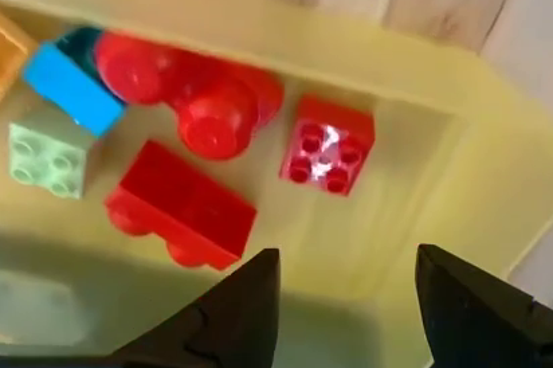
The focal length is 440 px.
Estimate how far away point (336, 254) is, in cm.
24.2
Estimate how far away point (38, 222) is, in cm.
24.7
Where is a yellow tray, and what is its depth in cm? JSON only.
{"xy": [12, 271], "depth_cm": 24.6}
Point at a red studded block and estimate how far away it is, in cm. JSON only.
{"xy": [330, 144], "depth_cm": 17.0}
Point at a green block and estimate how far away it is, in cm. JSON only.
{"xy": [51, 144], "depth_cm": 18.1}
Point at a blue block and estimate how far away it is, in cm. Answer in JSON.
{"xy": [59, 74], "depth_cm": 14.7}
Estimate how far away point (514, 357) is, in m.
0.064
